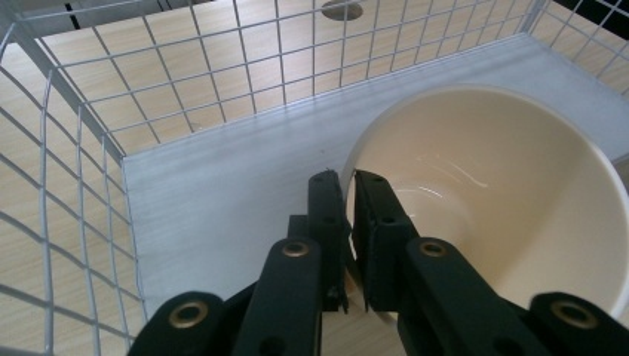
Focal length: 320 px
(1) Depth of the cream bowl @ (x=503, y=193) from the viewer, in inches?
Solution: 6.8 in.
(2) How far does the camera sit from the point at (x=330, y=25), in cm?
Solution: 36.3 cm.
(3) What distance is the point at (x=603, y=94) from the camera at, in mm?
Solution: 276 mm.
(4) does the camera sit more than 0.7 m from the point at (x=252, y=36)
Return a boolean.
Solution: False
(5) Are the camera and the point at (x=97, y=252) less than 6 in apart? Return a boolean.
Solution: False
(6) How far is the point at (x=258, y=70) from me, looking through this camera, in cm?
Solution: 31.0 cm.
